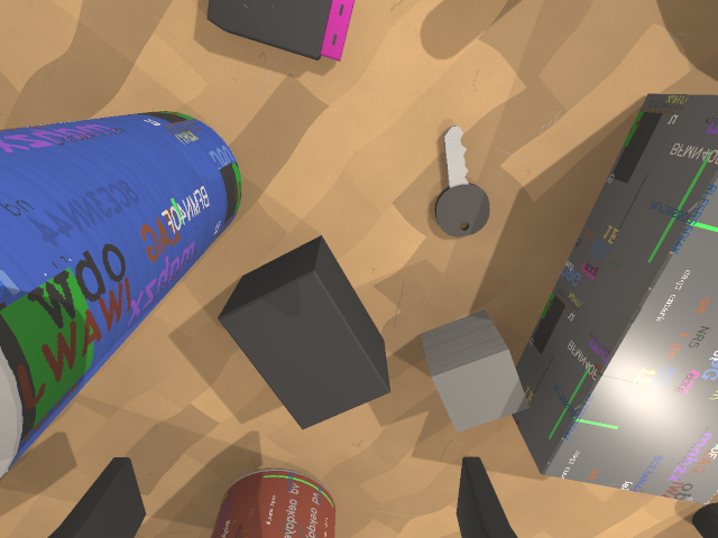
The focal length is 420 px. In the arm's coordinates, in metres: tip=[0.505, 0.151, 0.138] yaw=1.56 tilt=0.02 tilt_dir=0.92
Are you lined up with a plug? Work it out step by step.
Plug: pixel (287, 24)
Where the gripper would land: (312, 381)
Offset right in the picture ≈ -0.006 m
Offset up in the picture ≈ 0.127 m
Picture right, in the arm's axes = (cos(yaw), sin(yaw)) = (cos(1.56), sin(1.56)) = (0.011, 1.000)
Picture up, in the arm's axes = (-sin(yaw), cos(yaw)) = (-1.000, 0.011)
Move = offset right * picture right + offset up * picture up = -0.006 * (0.011, 1.000) + 0.127 * (-1.000, 0.011) = (-0.127, -0.005) m
Goal = tip + move = (0.505, 0.151) + (-0.127, -0.005) = (0.378, 0.146) m
Length of the move = sqrt((-0.127)^2 + (-0.005)^2) = 0.127 m
Lined up (within 0.02 m)? 0.127 >= 0.02, so no
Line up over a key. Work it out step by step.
Key: pixel (460, 193)
Where the gripper would land: (312, 381)
Offset right in the picture ≈ 0.060 m
Offset up in the picture ≈ 0.067 m
Picture right, in the arm's axes = (cos(yaw), sin(yaw)) = (cos(1.56), sin(1.56)) = (0.011, 1.000)
Picture up, in the arm's axes = (-sin(yaw), cos(yaw)) = (-1.000, 0.011)
Move = offset right * picture right + offset up * picture up = 0.060 * (0.011, 1.000) + 0.067 * (-1.000, 0.011) = (-0.066, 0.061) m
Goal = tip + move = (0.505, 0.151) + (-0.066, 0.061) = (0.439, 0.212) m
Length of the move = sqrt((-0.066)^2 + 0.061^2) = 0.090 m
Already lined up (within 0.02 m)? 0.090 >= 0.02, so no
